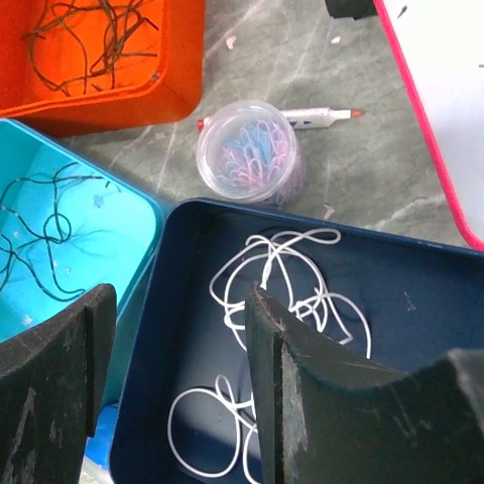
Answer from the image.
- Sweeping sideways from the photo's centre, which direction gets you to the orange tray at (94, 101) before you hit the edge, right or left?
= left
- With pixel columns counted from the left edge, is the marker at (321, 116)'s column minus the centre column positive or negative?
= positive
- To push the marker at (321, 116) off the farther of the photo's left and right edges, which side of it do I poke, left or right?
= right
